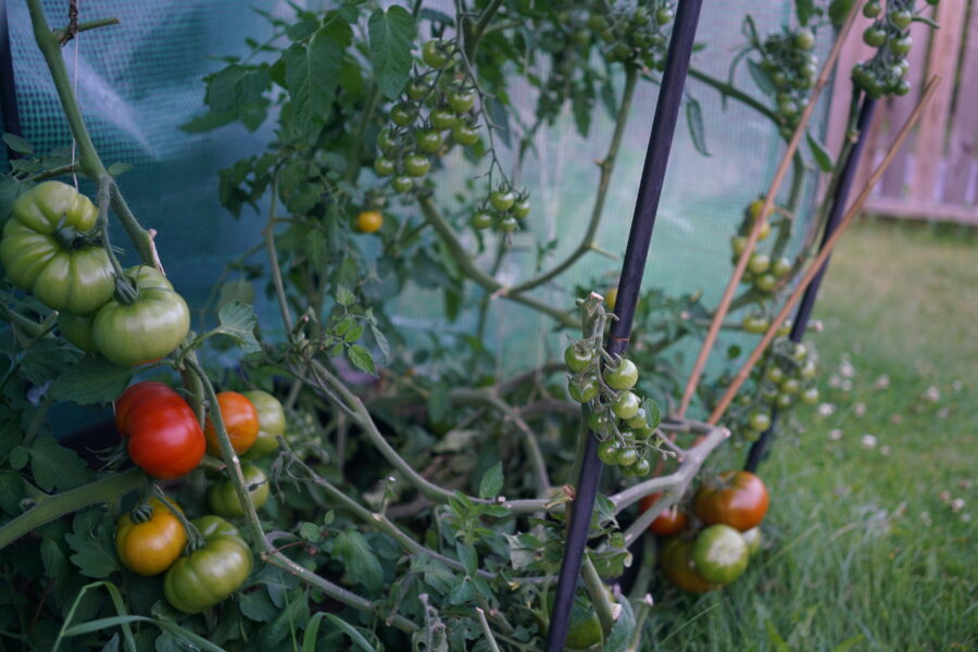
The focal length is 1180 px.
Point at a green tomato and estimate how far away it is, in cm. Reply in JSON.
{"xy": [141, 321], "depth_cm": 86.1}
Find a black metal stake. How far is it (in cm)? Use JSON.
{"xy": [812, 288], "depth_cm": 129.4}
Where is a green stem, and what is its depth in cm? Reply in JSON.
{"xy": [601, 188], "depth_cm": 131.1}
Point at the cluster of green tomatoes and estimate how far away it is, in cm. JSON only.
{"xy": [613, 406], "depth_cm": 92.5}
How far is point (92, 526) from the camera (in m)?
0.997
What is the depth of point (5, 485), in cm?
95.5
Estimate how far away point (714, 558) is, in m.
1.212
